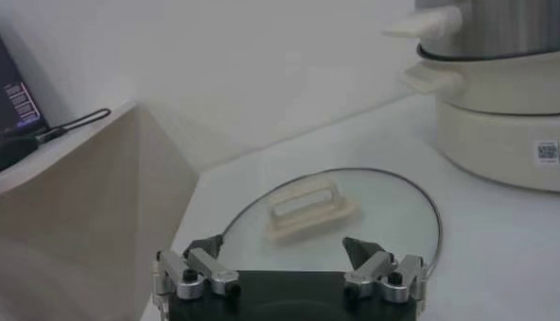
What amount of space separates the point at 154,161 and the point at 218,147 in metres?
0.149

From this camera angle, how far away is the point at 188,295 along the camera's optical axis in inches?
5.36

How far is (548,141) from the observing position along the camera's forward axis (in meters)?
0.284

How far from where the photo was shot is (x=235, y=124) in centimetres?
66.2

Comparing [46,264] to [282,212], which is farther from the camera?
[46,264]

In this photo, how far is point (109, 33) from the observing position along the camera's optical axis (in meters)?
0.581

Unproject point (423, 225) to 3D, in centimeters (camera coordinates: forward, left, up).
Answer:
(33.9, -15.5, -7.0)

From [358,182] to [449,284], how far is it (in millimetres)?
196

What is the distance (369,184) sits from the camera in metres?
0.437

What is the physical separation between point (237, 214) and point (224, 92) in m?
0.273

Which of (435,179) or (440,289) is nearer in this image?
(440,289)

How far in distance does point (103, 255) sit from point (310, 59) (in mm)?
702

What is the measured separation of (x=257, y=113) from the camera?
2.146ft

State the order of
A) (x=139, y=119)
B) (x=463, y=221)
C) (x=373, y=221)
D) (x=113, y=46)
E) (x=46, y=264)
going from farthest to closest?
(x=46, y=264), (x=139, y=119), (x=113, y=46), (x=373, y=221), (x=463, y=221)

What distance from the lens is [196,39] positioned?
590mm

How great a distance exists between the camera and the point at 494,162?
33.4 centimetres

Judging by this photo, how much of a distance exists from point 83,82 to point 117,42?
0.115 meters

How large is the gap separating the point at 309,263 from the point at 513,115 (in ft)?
0.824

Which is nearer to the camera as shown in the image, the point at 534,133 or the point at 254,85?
the point at 534,133

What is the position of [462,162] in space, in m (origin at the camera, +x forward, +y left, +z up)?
(0.380, -0.220, -0.003)

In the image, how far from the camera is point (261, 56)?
0.606 metres

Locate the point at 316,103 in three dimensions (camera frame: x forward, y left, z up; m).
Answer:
(0.647, -0.075, 0.118)

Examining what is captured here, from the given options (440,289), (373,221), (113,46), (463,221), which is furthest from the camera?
(113,46)
